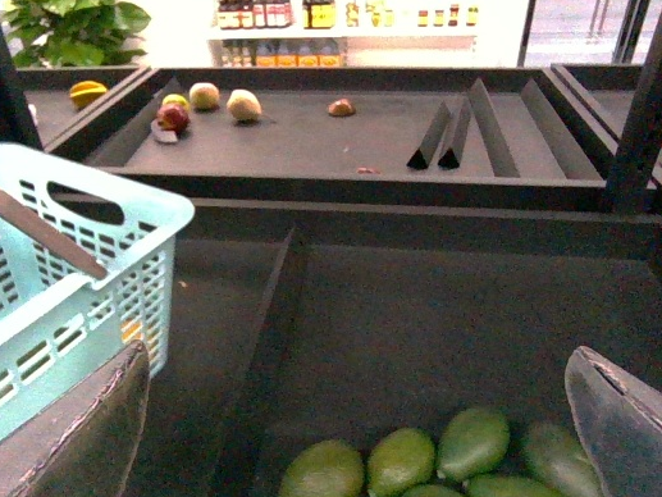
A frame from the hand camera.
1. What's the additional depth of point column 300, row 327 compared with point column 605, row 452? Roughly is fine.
Estimated 608 millimeters.
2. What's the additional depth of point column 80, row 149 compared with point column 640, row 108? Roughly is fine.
Estimated 405 millimeters.
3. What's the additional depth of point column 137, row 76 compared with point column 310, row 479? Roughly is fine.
Estimated 1036 millimeters.
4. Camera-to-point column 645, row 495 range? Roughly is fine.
It's about 81 millimeters away.
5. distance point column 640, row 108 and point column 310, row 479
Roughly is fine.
Roughly 675 millimeters in a straight line.
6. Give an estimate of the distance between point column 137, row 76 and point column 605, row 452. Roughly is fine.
approx 1640 millimeters
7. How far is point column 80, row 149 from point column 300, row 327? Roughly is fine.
Around 768 millimeters.
